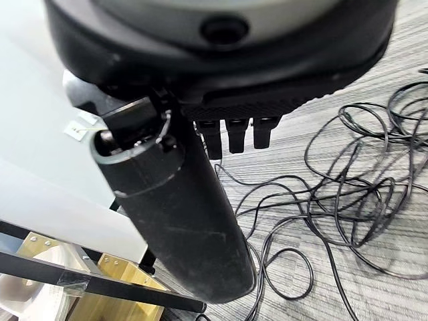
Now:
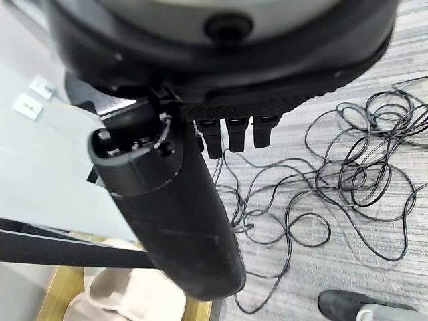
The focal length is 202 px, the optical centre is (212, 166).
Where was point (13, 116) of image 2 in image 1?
[63, 138]
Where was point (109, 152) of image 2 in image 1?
on the gripper
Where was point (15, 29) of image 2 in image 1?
hidden
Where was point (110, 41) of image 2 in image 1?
on the gripper
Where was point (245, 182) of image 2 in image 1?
[234, 202]
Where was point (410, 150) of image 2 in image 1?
out of view
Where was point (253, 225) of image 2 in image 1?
hidden
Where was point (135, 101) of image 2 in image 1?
moved
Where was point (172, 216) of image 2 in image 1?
on the gripper
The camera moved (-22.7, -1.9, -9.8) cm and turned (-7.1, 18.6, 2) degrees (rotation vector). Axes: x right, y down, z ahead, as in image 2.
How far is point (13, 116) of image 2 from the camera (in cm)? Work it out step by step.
Match in image 1: (63, 138)
Lens distortion: small
With the camera's turn undone = (63, 138) rotated by (7.1, -18.6, -2) degrees = (-87, 103)
Shift in x = -87 - 13 = -100 px
Pixels from centre = -87 - 212 = -299 px
Depth = (focal length * move right - pixels from centre * move ahead) / shift = (202 * (-22.7) - (-299) * (-9.8)) / (-100) = (-4585.4 - 2930.2) / (-100) = -7515.6 / (-100) = 75.2 cm
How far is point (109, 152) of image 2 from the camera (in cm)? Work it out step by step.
Match in image 1: it moves with the camera, so can't triangulate
Depth: about 6.2 cm
